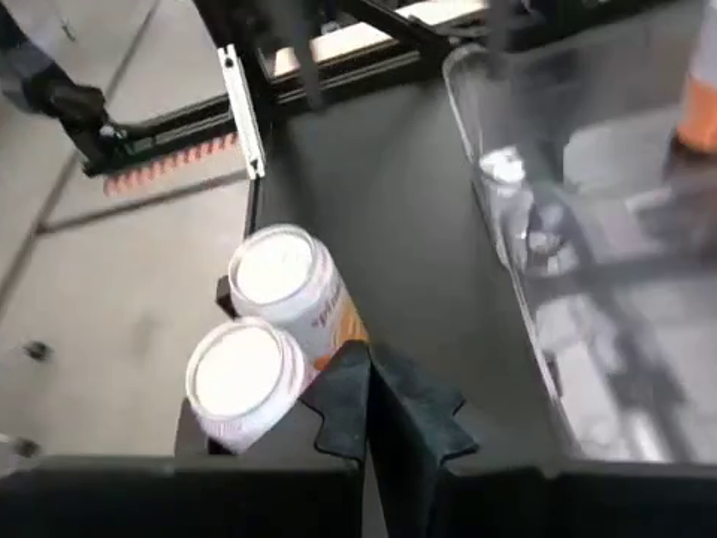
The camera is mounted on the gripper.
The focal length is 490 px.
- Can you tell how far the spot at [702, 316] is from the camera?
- 32.8 centimeters.
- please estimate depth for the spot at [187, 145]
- 66.1 centimeters.
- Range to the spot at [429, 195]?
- 46.8 centimeters.
